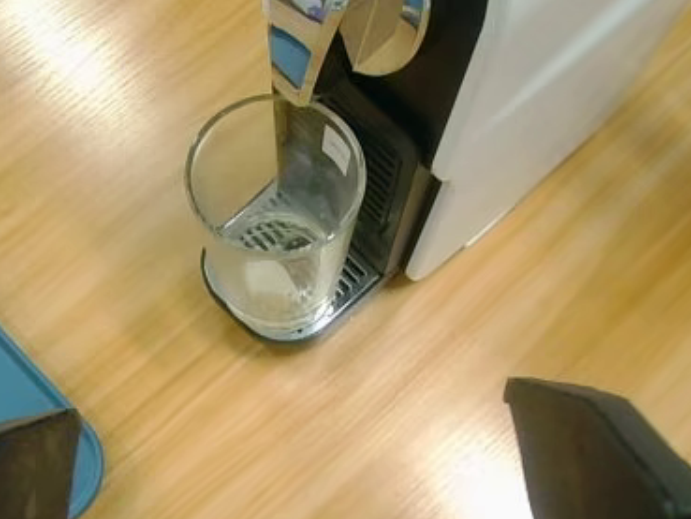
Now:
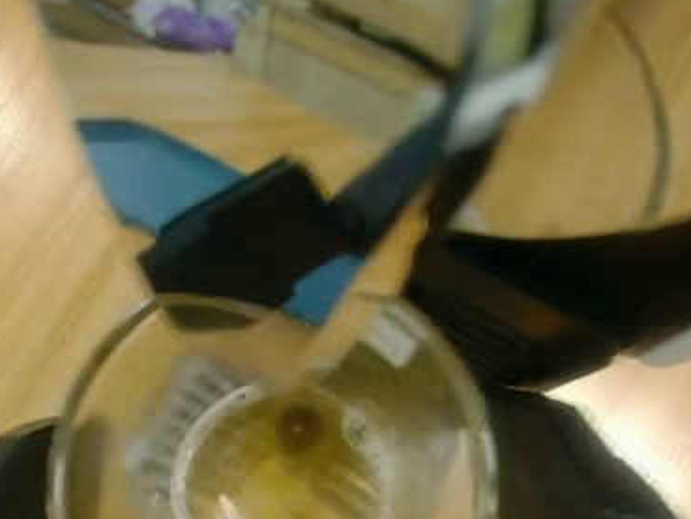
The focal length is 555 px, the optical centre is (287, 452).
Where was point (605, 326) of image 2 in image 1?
[416, 141]
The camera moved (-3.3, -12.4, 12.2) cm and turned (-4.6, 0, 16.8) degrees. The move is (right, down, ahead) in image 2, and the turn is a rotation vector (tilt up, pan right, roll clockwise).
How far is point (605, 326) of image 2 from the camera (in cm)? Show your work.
Match in image 1: (416, 141)
Lens distortion: small
With the camera's turn undone = (416, 141) rotated by (4.6, 0, -16.8) degrees = (316, 54)
Shift in x = 316 − 605 = -289 px
Pixels from centre = 316 − 287 = 29 px
Depth = (focal length × move right − pixels from centre × move ahead) ÷ shift = (555 × (-3.3) − 29 × 12.2) ÷ (-289) = (-1831.5 − 353.8) ÷ (-289) = -2185.3 ÷ (-289) = 7.6 cm
